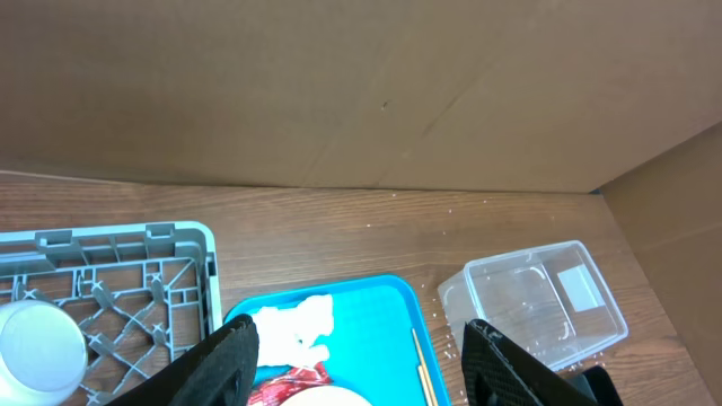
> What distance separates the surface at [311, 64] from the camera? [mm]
It's about 383 mm away.
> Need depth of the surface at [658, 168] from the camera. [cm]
Its depth is about 87.8 cm.
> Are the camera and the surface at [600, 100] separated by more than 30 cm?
yes
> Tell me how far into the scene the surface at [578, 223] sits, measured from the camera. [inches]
35.8 in or so.
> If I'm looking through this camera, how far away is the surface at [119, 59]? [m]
Roughly 0.333 m from the viewpoint.
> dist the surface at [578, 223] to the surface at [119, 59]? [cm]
About 97.4 cm apart.
